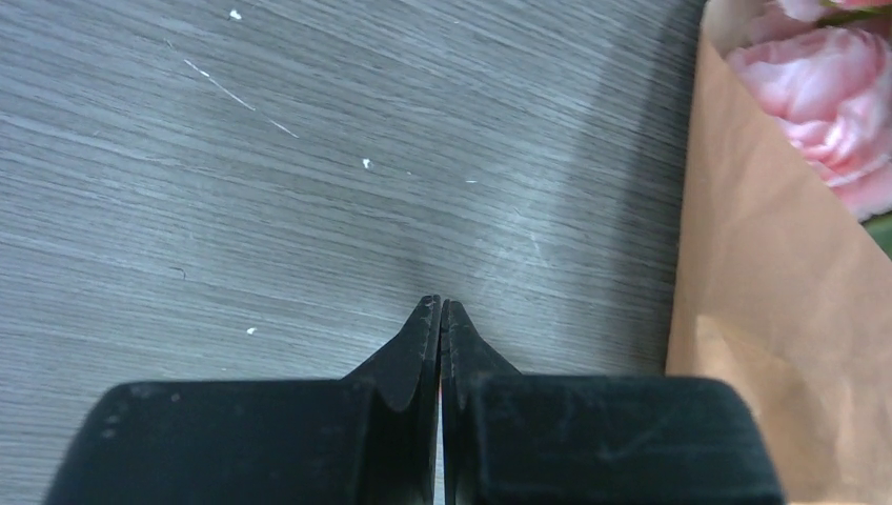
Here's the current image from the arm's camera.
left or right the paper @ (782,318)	right
